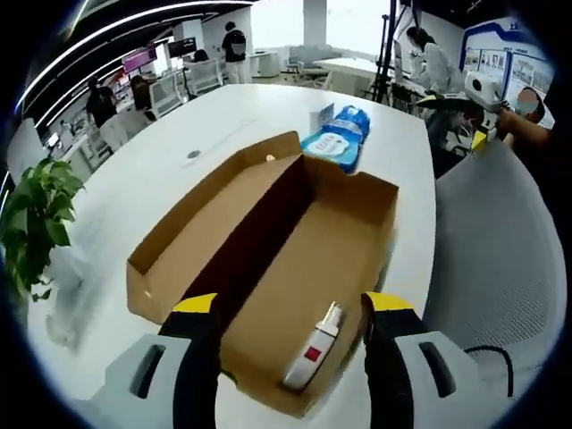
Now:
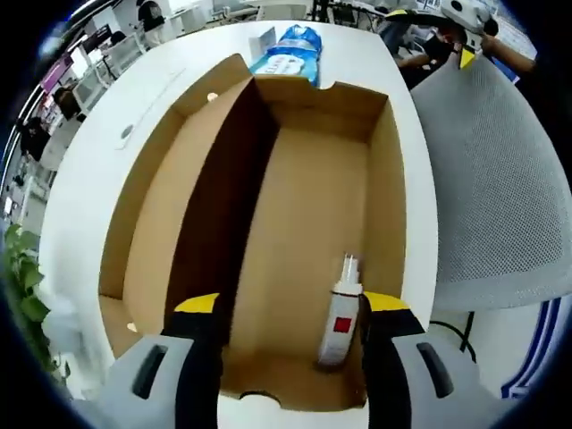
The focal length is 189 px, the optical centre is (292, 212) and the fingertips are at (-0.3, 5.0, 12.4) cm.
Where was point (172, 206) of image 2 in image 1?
[215, 231]
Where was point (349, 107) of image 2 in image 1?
[366, 193]
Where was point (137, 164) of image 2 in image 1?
[196, 188]
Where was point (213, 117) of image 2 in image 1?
[267, 177]
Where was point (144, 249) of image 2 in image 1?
[183, 250]
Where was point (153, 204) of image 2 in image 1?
[199, 223]
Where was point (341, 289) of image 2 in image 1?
[322, 326]
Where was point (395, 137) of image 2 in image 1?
[393, 225]
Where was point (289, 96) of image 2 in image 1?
[325, 175]
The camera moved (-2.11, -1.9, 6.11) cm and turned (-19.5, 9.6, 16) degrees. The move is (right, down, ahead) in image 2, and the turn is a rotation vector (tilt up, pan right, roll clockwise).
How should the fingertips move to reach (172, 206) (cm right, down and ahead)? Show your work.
Match in image 1: (215, 231)
Lens distortion: too large to triangulate
Estimated depth ~ 13.2 cm
Right of the camera ~ -9.8 cm
Down from the camera ~ -0.5 cm
Offset = (right, down, depth) - fingertips = (-9.8, -0.5, 13.2) - (-0.3, 5.0, 12.4) = (-9.5, -5.5, 0.8) cm
Between the fingers? no
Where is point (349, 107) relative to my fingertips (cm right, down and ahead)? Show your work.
Match in image 1: (366, 193)
Lens distortion: too large to triangulate
Estimated depth ~ 18.5 cm
Right of the camera ~ 6.4 cm
Down from the camera ~ -12.0 cm
Offset = (right, down, depth) - fingertips = (6.4, -12.0, 18.5) - (-0.3, 5.0, 12.4) = (6.7, -17.0, 6.1) cm
Between the fingers? no
